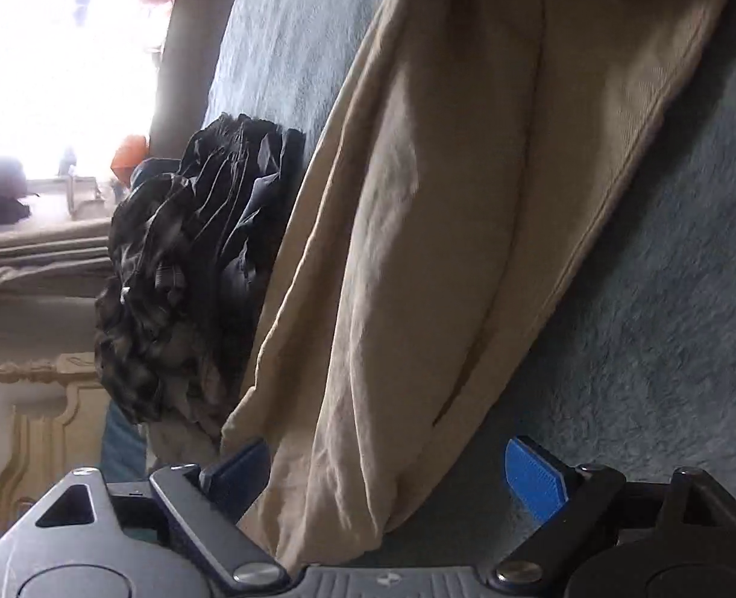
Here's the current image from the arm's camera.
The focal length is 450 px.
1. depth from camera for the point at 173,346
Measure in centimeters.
59.1
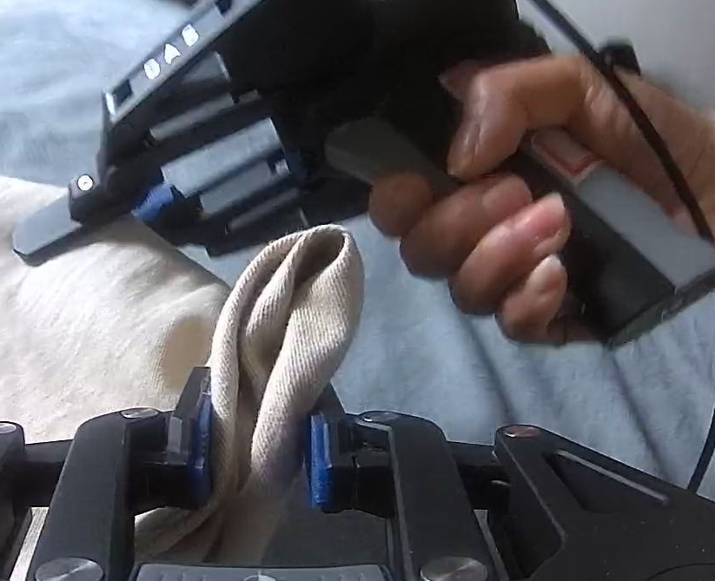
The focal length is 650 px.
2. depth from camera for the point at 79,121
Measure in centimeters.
45.8
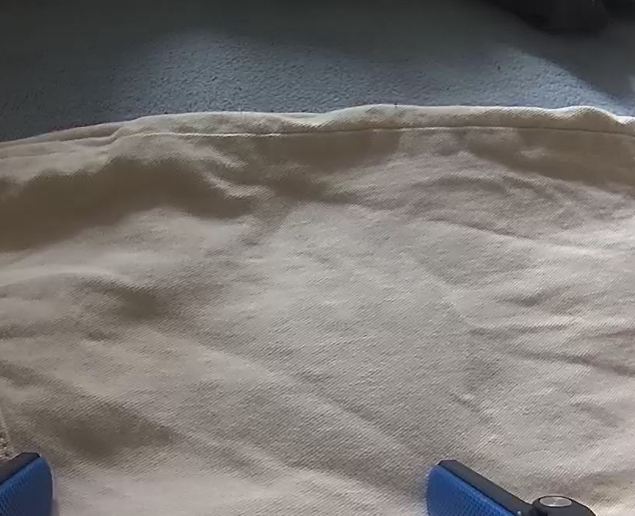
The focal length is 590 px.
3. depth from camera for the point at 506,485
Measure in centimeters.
13.9
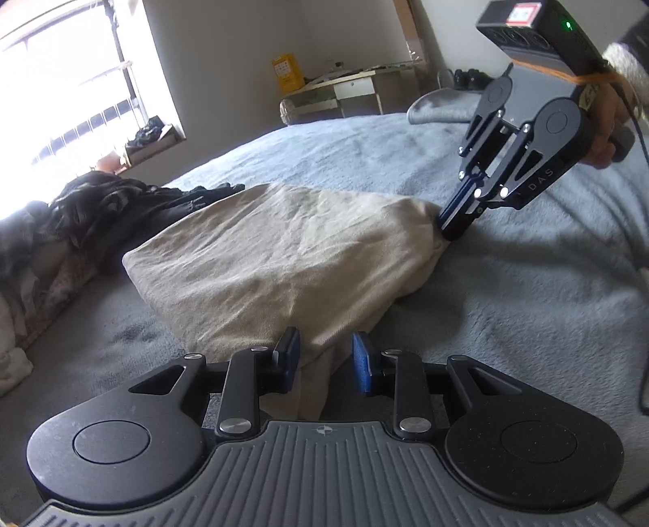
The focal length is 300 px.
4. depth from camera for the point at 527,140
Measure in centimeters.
15.8
